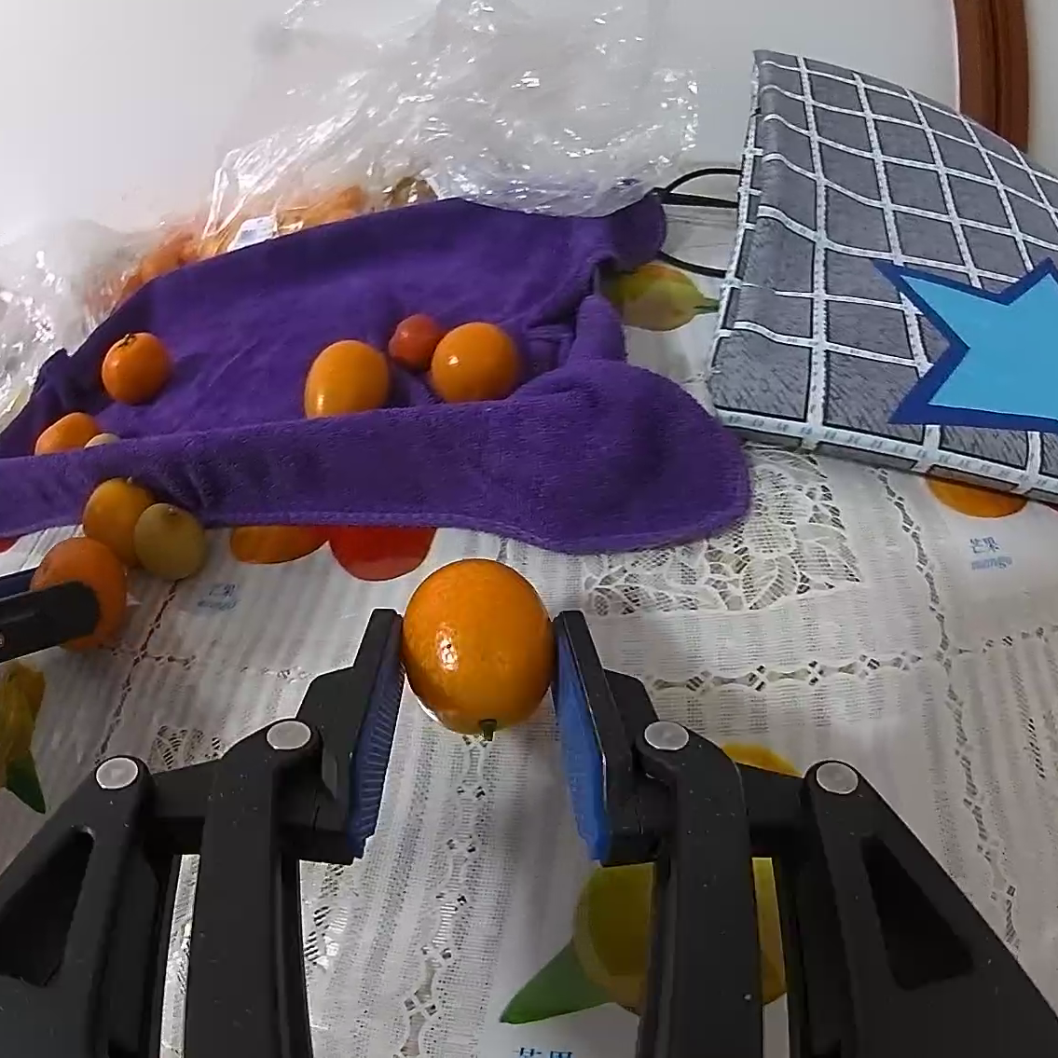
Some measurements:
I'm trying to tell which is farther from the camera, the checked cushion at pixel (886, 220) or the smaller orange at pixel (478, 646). The checked cushion sits farther back.
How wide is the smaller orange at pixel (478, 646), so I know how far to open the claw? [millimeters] That'd be about 31 mm.
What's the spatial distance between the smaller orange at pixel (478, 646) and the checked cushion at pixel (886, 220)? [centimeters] That's roughly 27.3 cm.
